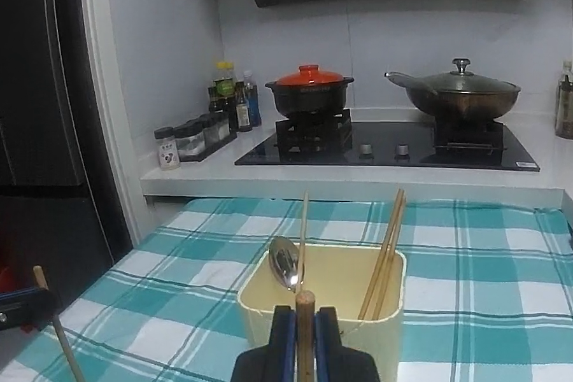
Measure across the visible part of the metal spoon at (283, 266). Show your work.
True size ≈ 5.8 cm
Endpoints: (283, 237), (283, 286)
Apparent size = 286 - 237 = 49 px
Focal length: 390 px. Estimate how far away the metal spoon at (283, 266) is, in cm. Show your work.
Depth = focal length × true size / apparent size = 390 × 5.8 / 49 = 46.2 cm
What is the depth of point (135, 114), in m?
0.951
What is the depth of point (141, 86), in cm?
96.3
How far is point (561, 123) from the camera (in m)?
0.999
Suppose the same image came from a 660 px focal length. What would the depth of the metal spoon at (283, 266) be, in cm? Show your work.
Depth = focal length × true size / apparent size = 660 × 5.8 / 49 = 78.1 cm
